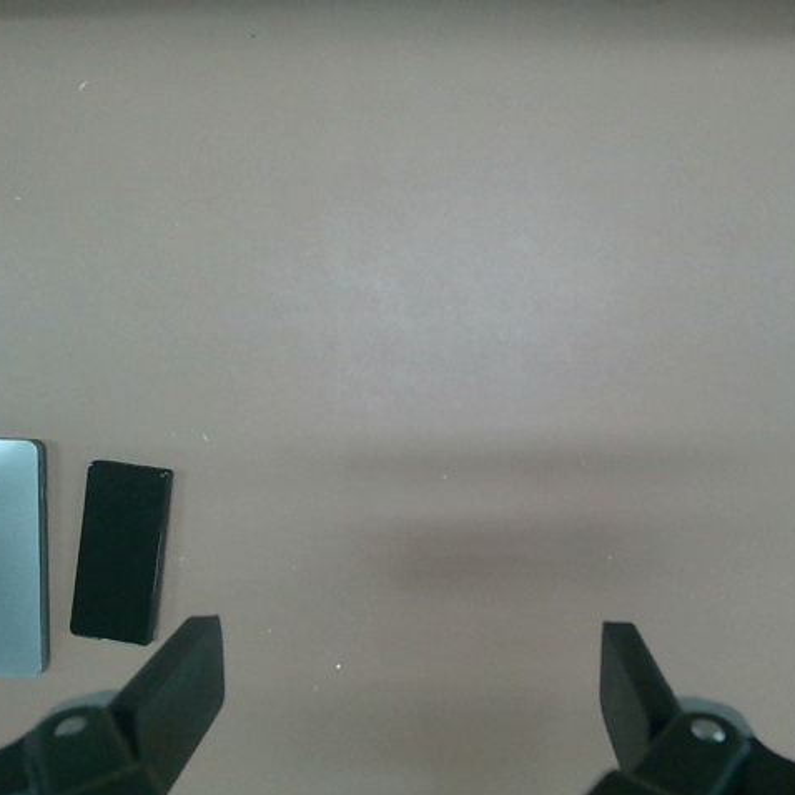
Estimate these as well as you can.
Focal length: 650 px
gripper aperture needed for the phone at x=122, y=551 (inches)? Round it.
Roughly 3 inches.
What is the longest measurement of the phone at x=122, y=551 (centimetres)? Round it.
About 16 centimetres, I think.
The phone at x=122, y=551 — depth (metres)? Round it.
Approximately 0.56 metres.
